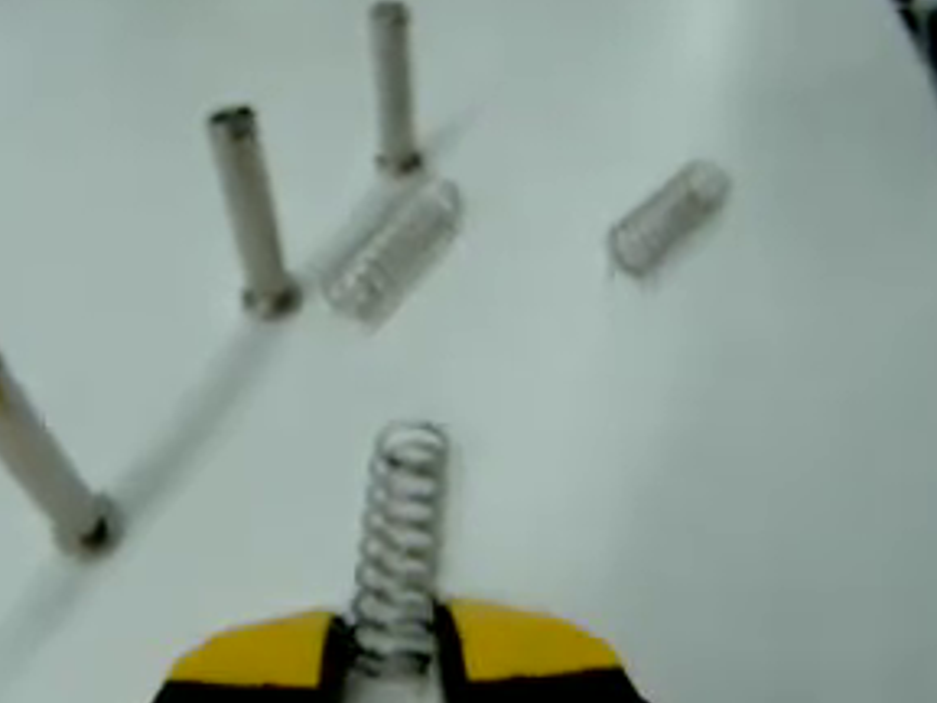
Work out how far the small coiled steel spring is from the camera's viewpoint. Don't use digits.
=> Thirteen centimetres
